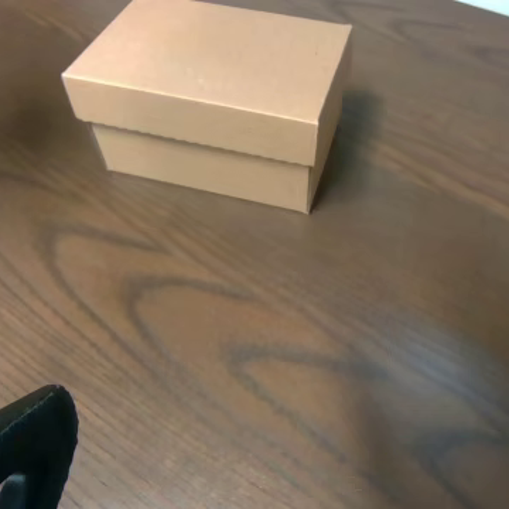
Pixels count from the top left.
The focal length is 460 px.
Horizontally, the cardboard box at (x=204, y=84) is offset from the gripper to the left.
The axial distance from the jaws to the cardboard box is 279 mm.
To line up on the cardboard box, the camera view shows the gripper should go up.
